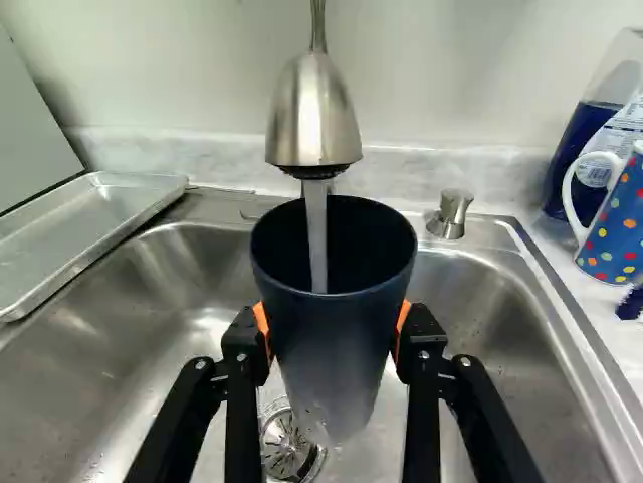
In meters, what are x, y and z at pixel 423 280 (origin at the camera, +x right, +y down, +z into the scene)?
(0.133, 0.039, 0.346)

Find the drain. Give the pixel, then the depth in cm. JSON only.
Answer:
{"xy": [283, 448], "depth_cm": 34.4}

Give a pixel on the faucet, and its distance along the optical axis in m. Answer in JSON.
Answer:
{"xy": [313, 116], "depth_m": 0.114}

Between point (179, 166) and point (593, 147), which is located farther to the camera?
point (179, 166)

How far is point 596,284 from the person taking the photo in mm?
271

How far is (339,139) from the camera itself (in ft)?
0.374

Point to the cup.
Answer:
(337, 352)

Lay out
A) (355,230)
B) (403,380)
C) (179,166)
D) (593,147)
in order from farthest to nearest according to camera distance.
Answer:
(179,166) → (593,147) → (355,230) → (403,380)

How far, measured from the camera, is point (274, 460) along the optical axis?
0.334 m

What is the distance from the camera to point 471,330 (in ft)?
1.092

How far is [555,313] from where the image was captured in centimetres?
24.6

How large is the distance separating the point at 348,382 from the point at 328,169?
0.106m

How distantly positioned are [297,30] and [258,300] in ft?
1.374

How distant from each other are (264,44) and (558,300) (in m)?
0.499

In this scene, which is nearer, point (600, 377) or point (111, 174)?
point (600, 377)

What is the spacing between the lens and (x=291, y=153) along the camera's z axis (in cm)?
11.4

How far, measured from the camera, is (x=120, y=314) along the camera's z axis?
337mm

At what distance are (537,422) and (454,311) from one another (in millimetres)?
148

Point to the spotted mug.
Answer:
(615,225)

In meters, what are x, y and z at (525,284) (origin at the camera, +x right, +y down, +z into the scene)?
(0.226, 0.036, 0.276)

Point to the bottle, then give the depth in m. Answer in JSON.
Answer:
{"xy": [578, 151], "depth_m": 0.280}

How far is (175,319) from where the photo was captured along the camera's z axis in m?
0.431
